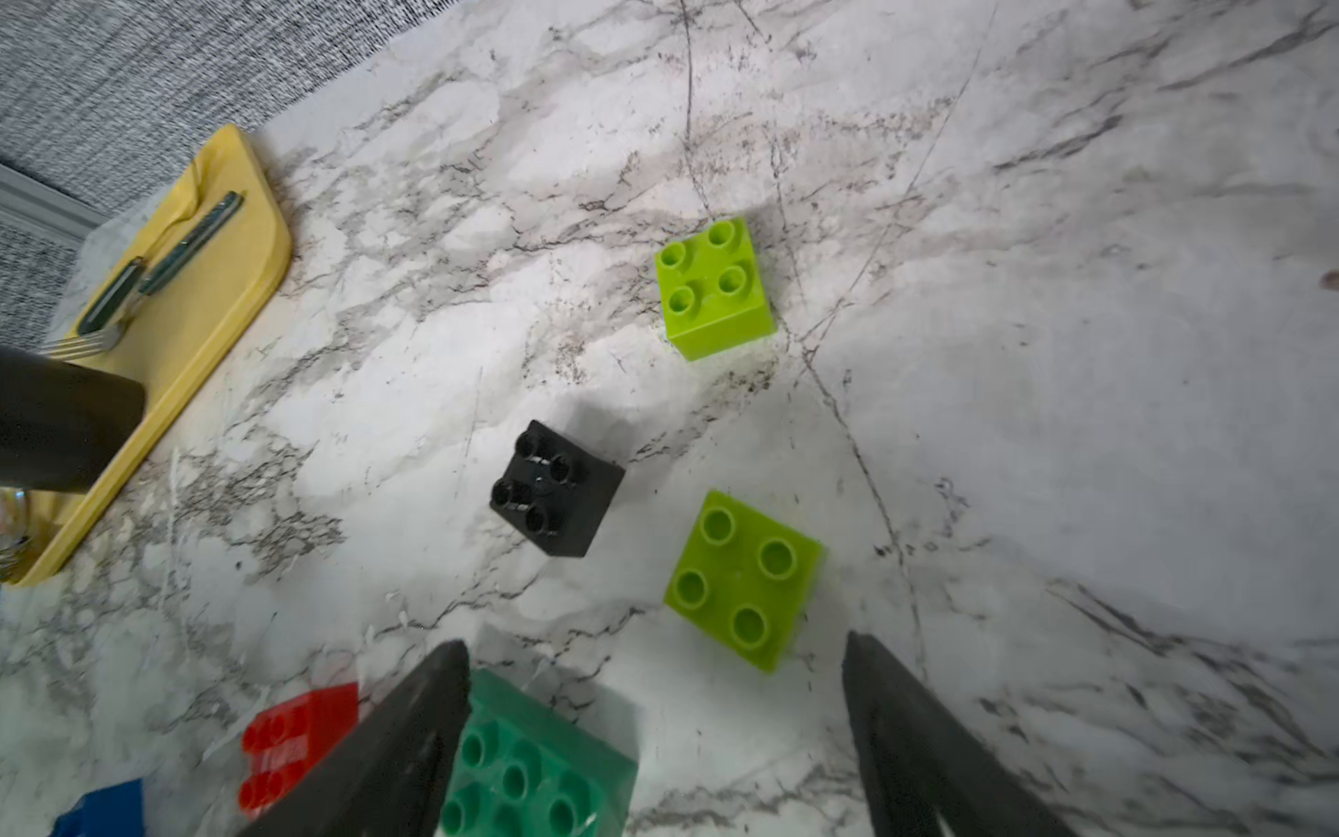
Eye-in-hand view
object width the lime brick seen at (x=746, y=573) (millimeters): 32
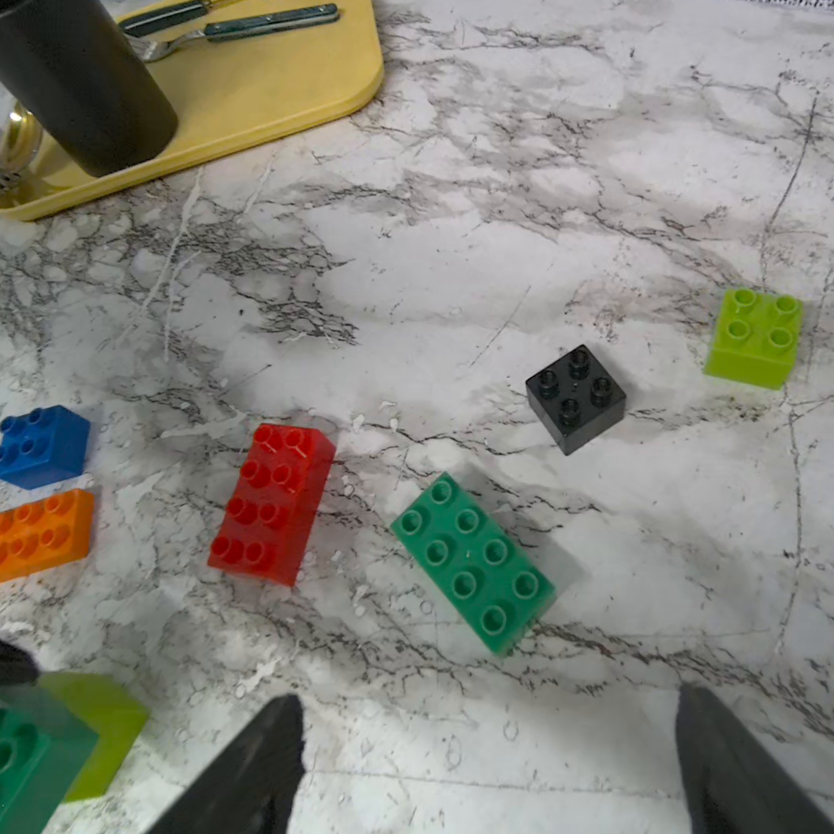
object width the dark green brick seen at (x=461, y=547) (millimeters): 31
